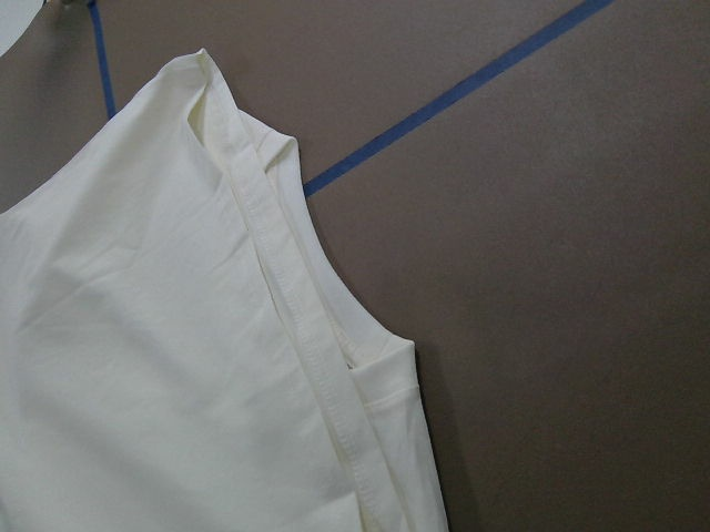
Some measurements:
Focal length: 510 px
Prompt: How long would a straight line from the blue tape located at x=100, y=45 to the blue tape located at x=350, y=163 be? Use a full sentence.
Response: The vector from the blue tape located at x=100, y=45 to the blue tape located at x=350, y=163 has a length of 33.8 centimetres.

